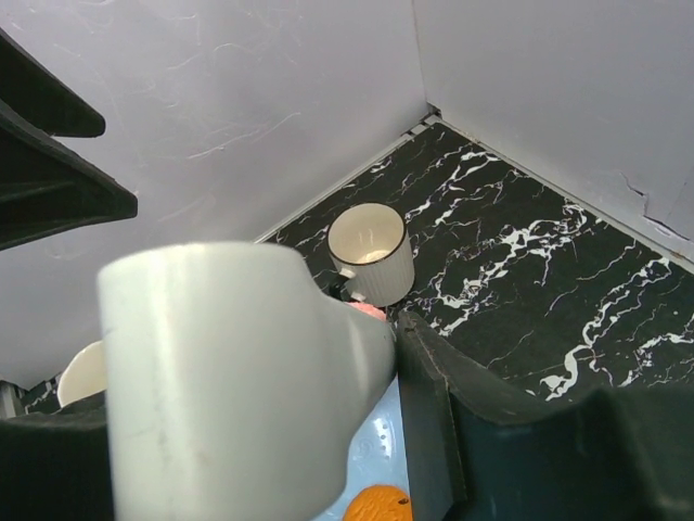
Operator: Let me know the depth of the surface at (408,45).
Robot: 68.9 cm
Operator: Let me know the depth of the surface at (453,76).
Robot: 68.3 cm
Operator: Let me know the depth of the surface at (156,354).
Robot: 6.7 cm
